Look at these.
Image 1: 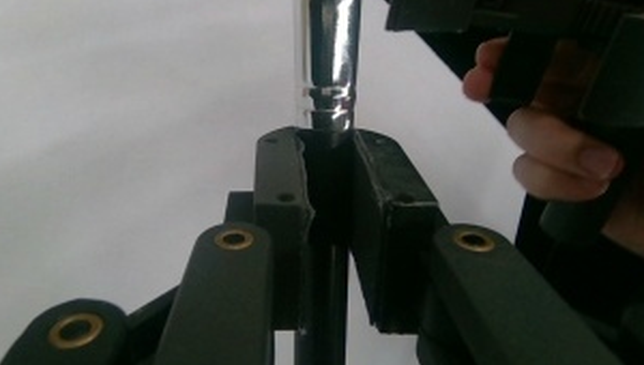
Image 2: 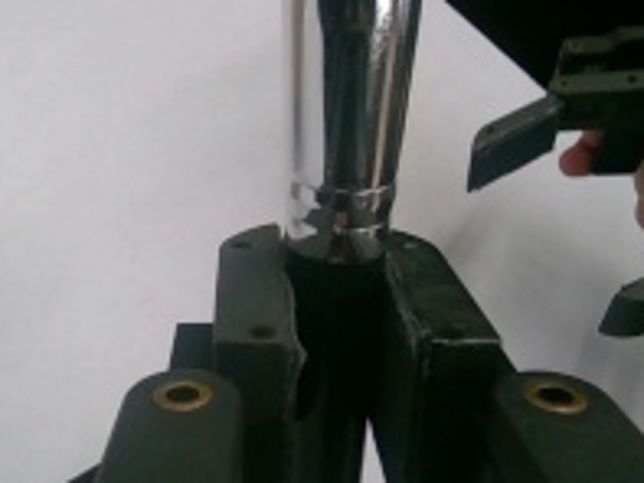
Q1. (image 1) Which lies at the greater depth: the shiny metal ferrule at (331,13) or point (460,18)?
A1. Point (460,18)

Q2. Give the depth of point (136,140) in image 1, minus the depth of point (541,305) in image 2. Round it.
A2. -16 cm

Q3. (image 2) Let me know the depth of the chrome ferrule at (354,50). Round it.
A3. 8 cm

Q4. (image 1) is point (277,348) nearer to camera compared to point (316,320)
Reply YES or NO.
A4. NO

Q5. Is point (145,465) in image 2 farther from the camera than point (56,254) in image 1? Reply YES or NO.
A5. NO

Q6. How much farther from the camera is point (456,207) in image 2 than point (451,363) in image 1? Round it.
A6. 29 cm

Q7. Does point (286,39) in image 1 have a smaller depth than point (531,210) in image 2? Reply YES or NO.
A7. YES

